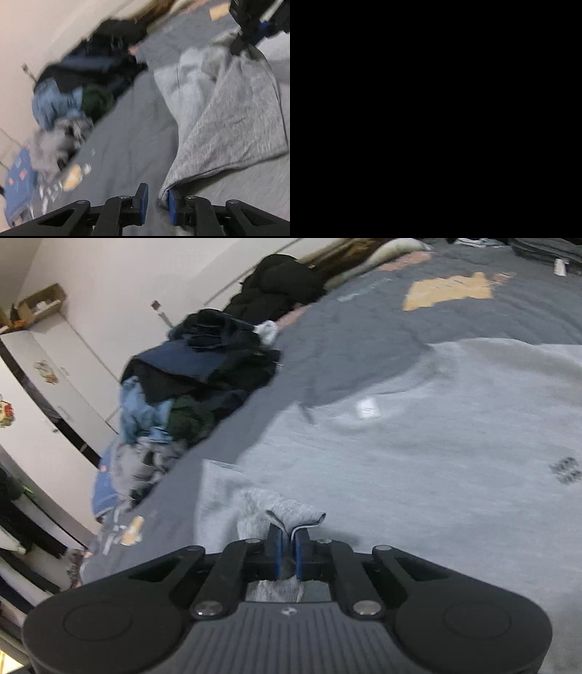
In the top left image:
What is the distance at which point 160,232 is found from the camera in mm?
161

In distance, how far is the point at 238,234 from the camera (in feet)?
0.21

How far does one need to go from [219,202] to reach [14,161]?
1158 millimetres

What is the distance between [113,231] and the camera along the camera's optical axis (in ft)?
0.22

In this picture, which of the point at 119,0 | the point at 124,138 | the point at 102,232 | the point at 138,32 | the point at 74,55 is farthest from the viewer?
the point at 119,0

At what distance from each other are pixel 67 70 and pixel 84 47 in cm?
11.7

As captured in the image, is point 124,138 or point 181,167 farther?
point 124,138

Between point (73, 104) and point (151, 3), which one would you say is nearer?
point (73, 104)

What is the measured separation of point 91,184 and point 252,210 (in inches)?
11.30

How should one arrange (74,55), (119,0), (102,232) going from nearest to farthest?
(102,232), (74,55), (119,0)

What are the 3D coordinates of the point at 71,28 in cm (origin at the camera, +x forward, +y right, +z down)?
(146.7, -62.8, -77.1)

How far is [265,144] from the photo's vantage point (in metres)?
0.15

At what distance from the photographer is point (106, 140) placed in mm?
406

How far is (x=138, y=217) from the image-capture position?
0.09 metres

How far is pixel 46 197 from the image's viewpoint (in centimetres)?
42.9

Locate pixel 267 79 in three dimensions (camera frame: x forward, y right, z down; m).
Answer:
(0.185, 0.134, -0.047)

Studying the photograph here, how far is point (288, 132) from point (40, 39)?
1.90 meters

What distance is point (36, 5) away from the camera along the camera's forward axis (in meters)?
1.35

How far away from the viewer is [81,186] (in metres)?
0.33

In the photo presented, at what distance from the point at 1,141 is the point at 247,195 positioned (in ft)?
7.63

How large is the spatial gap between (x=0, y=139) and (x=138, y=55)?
1.87 metres

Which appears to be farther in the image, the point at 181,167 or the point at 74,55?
the point at 74,55

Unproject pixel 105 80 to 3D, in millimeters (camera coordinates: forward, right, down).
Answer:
(577, -120, -114)
